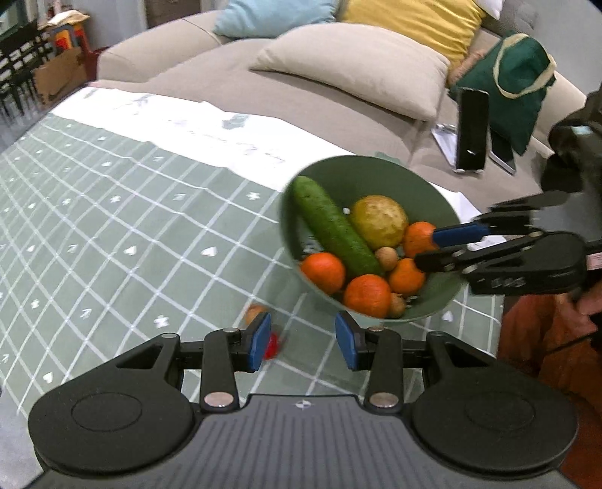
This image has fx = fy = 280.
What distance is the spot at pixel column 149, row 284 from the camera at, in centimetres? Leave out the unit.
28.3
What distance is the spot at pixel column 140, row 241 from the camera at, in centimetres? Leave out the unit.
31.2
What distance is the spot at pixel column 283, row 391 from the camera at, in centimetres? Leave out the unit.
24.1
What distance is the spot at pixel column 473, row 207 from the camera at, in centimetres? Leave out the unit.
41.0
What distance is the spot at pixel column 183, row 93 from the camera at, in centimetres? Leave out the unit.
52.5
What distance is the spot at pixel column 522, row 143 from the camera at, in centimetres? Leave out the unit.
53.0
